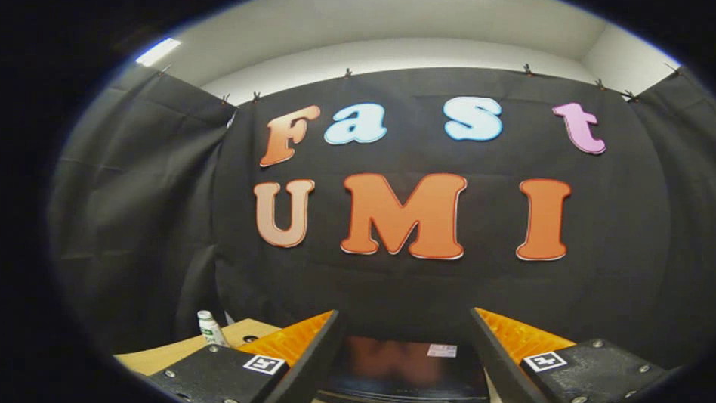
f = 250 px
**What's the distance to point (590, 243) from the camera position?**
21 inches

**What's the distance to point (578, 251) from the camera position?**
22 inches

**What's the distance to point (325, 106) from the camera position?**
39 inches

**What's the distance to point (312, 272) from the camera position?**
35 inches

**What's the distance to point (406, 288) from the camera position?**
29 inches

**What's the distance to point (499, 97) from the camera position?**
29 inches

